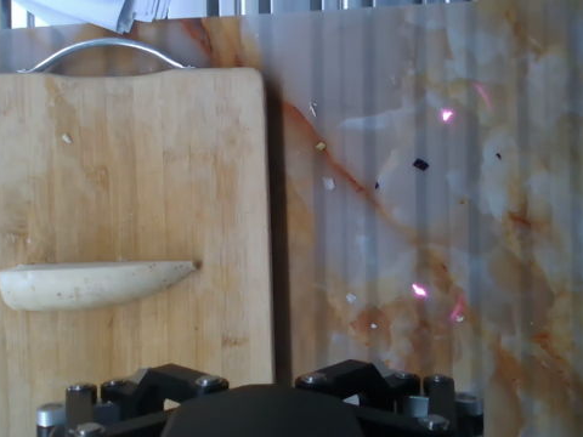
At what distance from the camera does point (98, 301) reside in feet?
1.272

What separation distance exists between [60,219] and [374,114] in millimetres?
253

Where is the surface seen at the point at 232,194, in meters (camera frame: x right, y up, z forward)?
(-0.044, 0.018, 0.410)

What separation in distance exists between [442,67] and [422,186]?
9.5 centimetres

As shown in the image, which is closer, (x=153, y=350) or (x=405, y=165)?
(x=153, y=350)

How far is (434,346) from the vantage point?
438mm

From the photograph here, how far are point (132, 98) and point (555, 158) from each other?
0.331 meters

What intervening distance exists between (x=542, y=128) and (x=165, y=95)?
0.966ft

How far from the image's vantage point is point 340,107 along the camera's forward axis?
43.3 centimetres

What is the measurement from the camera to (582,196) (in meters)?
0.443

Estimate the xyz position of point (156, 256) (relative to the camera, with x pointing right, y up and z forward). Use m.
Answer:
(-0.101, -0.029, 0.408)

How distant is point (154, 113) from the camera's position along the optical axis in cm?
40.8

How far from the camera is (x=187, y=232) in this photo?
1.341ft

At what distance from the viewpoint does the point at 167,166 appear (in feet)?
1.338

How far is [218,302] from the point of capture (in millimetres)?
411

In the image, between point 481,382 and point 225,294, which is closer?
point 225,294

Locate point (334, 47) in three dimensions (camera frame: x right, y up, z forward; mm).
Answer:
(34, 134, 433)

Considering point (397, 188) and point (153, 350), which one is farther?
point (397, 188)

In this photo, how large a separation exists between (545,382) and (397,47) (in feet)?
0.946

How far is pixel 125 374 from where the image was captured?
0.407 metres

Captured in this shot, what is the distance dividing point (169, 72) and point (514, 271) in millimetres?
309
